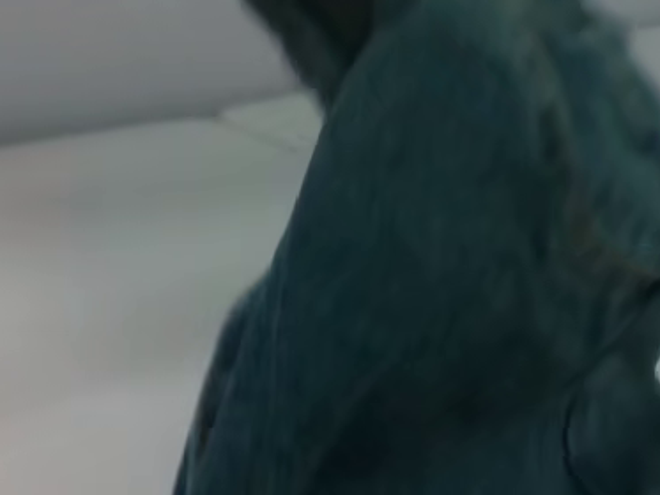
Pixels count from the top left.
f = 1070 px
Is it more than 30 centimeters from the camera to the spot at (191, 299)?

yes

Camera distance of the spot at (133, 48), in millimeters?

813 millimeters

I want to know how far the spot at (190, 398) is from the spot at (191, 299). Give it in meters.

0.10 meters

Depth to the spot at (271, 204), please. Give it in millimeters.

644 millimeters

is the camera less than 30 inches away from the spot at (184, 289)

yes

